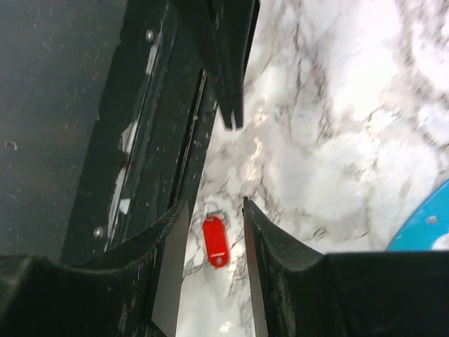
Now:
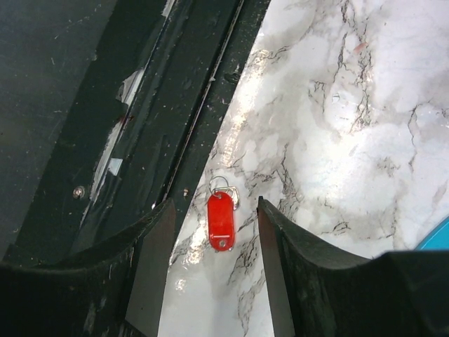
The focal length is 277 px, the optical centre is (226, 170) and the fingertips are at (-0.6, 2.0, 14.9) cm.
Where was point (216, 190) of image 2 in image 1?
[209, 215]
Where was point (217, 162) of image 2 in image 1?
[206, 190]
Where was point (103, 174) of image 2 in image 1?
[116, 214]
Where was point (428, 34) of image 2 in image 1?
[372, 47]
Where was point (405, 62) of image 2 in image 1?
[355, 76]
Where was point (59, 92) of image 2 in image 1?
[74, 151]
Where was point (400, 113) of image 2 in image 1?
[357, 121]
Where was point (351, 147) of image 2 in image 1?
[319, 159]
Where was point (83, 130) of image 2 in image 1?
[96, 179]
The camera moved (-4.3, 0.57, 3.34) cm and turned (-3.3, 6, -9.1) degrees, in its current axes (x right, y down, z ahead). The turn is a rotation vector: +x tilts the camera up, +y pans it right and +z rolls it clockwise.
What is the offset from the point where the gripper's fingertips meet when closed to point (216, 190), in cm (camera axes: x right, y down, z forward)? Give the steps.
Match in image 1: (209, 215)
Lens distortion: small
Corrected for the turn = (209, 215) rotated by (3.3, -6, 9.1) degrees = (174, 194)
Parallax in x = 174 - 216 = -42 px
Pixels from centre = 174 - 226 = -52 px
Depth = (focal length · move right - pixels from centre · move ahead) / parallax = (277 · (-4.3) - (-52) · 3.34) / (-42) = (-1191.1 - (-173.68)) / (-42) = -1017.42 / (-42) = 24.2 cm
Right of the camera = (x - centre x) · depth / focal length = (216 - 226) · 24.2 / 277 = -0.9 cm
Down from the camera = (y - centre y) · depth / focal length = (190 - 170) · 24.2 / 277 = 1.7 cm
From the fingertips = (right, down, depth) - fingertips = (-0.9, 1.7, 24.2) - (-0.6, 2.0, 14.9) = (-0.3, -0.3, 9.3) cm
Between the fingers? no
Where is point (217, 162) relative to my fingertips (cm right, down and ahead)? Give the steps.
Match in image 1: (206, 190)
Lens distortion: small
Corrected for the turn = (206, 190) rotated by (3.3, -6, 9.1) degrees = (175, 168)
Parallax in x = 175 - 217 = -42 px
Pixels from centre = 175 - 226 = -51 px
Depth = (focal length · move right - pixels from centre · move ahead) / parallax = (277 · (-4.3) - (-51) · 3.34) / (-42) = (-1191.1 - (-170.34)) / (-42) = -1020.76 / (-42) = 24.3 cm
Right of the camera = (x - centre x) · depth / focal length = (217 - 226) · 24.3 / 277 = -0.8 cm
Down from the camera = (y - centre y) · depth / focal length = (162 - 170) · 24.3 / 277 = -0.7 cm
From the fingertips = (right, down, depth) - fingertips = (-0.8, -0.7, 24.3) - (-0.6, 2.0, 14.9) = (-0.2, -2.7, 9.4) cm
Between the fingers? no
